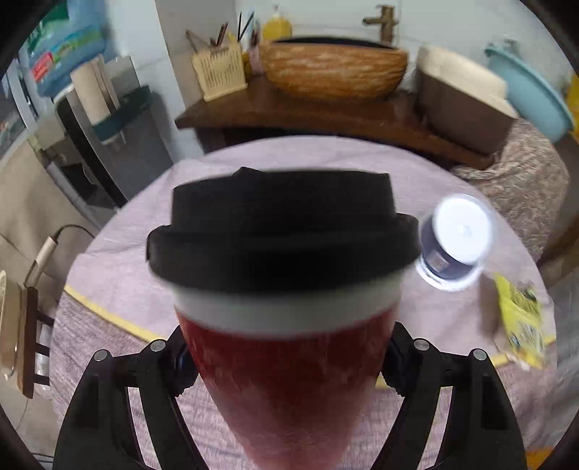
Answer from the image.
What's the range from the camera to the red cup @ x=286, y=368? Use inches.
2 inches
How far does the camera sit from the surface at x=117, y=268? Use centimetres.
21 centimetres
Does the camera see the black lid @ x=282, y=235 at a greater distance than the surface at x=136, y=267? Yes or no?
no
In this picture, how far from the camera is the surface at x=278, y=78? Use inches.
16 inches
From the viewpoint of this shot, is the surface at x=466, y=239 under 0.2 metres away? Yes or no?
yes
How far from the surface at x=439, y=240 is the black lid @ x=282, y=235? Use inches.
6 inches
